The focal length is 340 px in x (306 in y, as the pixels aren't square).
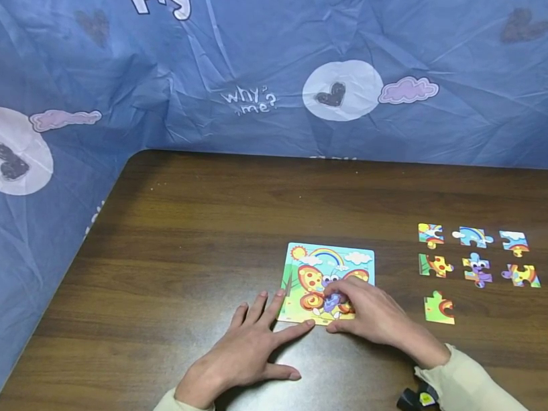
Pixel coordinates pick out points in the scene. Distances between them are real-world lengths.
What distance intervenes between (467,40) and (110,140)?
0.589 metres

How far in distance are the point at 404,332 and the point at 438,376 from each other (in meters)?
0.062

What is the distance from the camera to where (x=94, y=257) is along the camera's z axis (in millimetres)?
588

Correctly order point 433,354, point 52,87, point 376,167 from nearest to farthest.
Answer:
1. point 433,354
2. point 52,87
3. point 376,167

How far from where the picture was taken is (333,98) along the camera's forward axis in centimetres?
54.7

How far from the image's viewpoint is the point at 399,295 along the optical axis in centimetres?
51.2

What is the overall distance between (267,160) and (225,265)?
0.277 metres

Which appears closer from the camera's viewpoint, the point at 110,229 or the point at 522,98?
the point at 522,98

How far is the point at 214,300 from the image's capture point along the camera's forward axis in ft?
1.733

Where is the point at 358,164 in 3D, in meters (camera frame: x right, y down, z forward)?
(0.178, -0.097, 0.706)

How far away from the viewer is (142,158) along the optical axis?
739 millimetres

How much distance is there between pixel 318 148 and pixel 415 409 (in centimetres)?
50.7

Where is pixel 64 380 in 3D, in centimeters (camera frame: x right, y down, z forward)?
(-27.8, 26.0, 46.4)

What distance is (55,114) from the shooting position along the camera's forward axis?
0.514 metres

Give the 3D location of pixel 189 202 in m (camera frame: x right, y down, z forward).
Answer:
(-0.159, -0.007, 0.661)

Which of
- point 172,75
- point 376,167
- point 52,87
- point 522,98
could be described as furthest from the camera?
point 376,167

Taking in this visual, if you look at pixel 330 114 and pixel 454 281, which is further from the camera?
pixel 330 114

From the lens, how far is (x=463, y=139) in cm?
61.3

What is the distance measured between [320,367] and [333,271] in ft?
0.532

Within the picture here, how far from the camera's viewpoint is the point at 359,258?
1.831ft

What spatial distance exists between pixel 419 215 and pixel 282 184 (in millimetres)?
271

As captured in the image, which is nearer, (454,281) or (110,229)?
(454,281)

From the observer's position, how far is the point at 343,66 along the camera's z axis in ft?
1.611
